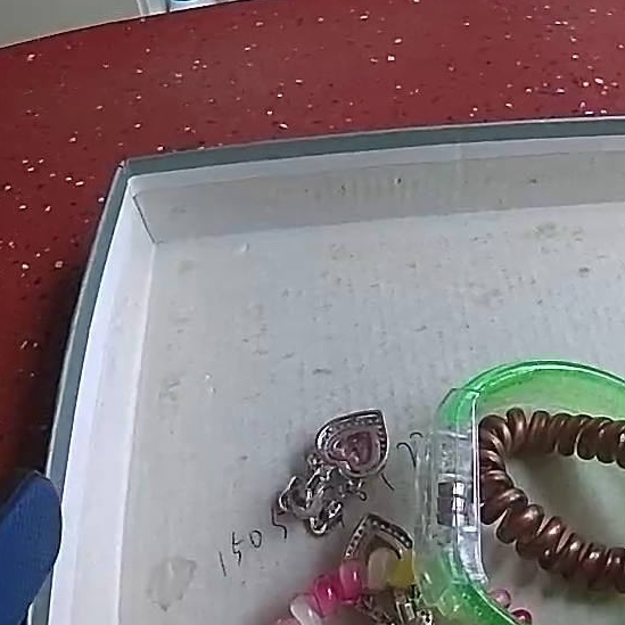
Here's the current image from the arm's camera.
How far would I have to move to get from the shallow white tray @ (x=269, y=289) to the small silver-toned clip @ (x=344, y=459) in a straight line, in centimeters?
Looks like 6.5 cm.

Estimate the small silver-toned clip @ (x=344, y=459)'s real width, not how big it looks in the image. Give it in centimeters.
Close to 1.7 cm.

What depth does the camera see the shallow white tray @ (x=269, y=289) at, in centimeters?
The depth is 20.9 cm.

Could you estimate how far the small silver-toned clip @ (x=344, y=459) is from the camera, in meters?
The small silver-toned clip @ (x=344, y=459) sits about 0.163 m away.

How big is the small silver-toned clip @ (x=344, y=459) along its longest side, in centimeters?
Around 3.3 cm, longest side.

